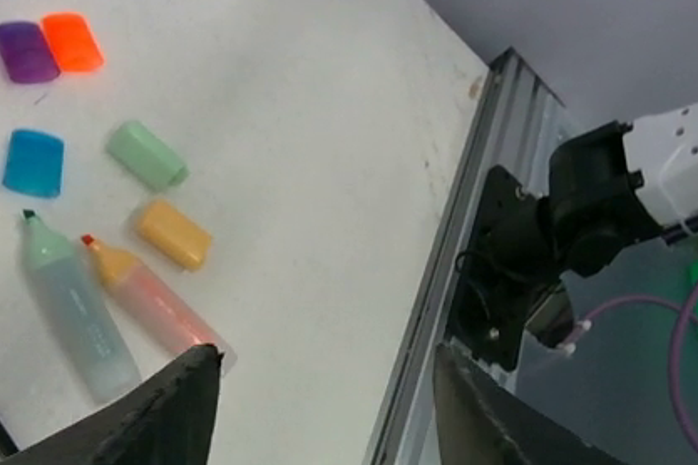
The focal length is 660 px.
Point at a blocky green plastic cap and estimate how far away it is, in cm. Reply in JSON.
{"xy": [133, 146], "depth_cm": 36.6}
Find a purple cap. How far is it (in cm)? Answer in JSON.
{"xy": [20, 42], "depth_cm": 34.7}
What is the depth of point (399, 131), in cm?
55.6
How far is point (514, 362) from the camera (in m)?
0.516
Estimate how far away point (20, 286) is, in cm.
31.2
